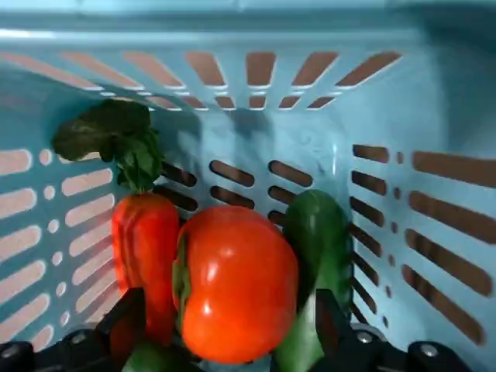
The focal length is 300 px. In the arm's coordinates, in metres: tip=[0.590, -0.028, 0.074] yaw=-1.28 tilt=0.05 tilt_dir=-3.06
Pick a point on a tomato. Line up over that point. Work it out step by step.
Tomato: pixel (238, 284)
Going straight down, the gripper lands at: (232, 292)
Gap right in the picture: about 0.004 m
Gap up in the picture: about 0.008 m
Picture right, in the arm's axes = (cos(yaw), sin(yaw)) = (cos(-1.28), sin(-1.28)) = (0.287, -0.958)
Picture up, in the arm's axes = (-sin(yaw), cos(yaw)) = (0.958, 0.287)
Move = gap right * picture right + gap up * picture up = 0.004 * (0.287, -0.958) + 0.008 * (0.958, 0.287) = (0.009, -0.002) m
New position = tip + move = (0.590, -0.028) + (0.009, -0.002) = (0.599, -0.030) m
Distance to move = sqrt(0.009^2 + (-0.002)^2) = 0.009 m
Lined up already (within 0.02 m)? 0.009 < 0.02, so yes
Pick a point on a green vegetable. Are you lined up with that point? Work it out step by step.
Green vegetable: pixel (316, 272)
Going straight down, the gripper lands at: (232, 292)
Gap right in the picture: about 0.048 m
Gap up in the picture: about -0.002 m
Picture right, in the arm's axes = (cos(yaw), sin(yaw)) = (cos(-1.28), sin(-1.28)) = (0.287, -0.958)
Picture up, in the arm's axes = (-sin(yaw), cos(yaw)) = (0.958, 0.287)
Move = gap right * picture right + gap up * picture up = 0.048 * (0.287, -0.958) + (-0.002) * (0.958, 0.287) = (0.012, -0.047) m
New position = tip + move = (0.590, -0.028) + (0.012, -0.047) = (0.602, -0.075) m
Distance to move = sqrt(0.012^2 + (-0.047)^2) = 0.049 m
Lined up (within 0.02 m)? 0.049 >= 0.02, so no
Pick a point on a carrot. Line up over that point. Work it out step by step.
Carrot: pixel (145, 260)
Going straight down, the gripper lands at: (232, 292)
Gap right in the picture: about -0.054 m
Gap up in the picture: about 0.008 m
Picture right, in the arm's axes = (cos(yaw), sin(yaw)) = (cos(-1.28), sin(-1.28)) = (0.287, -0.958)
Picture up, in the arm's axes = (-sin(yaw), cos(yaw)) = (0.958, 0.287)
Move = gap right * picture right + gap up * picture up = -0.054 * (0.287, -0.958) + 0.008 * (0.958, 0.287) = (-0.008, 0.054) m
New position = tip + move = (0.590, -0.028) + (-0.008, 0.054) = (0.582, 0.026) m
Distance to move = sqrt((-0.008)^2 + 0.054^2) = 0.055 m
Lined up already (within 0.02 m)? 0.055 >= 0.02, so no
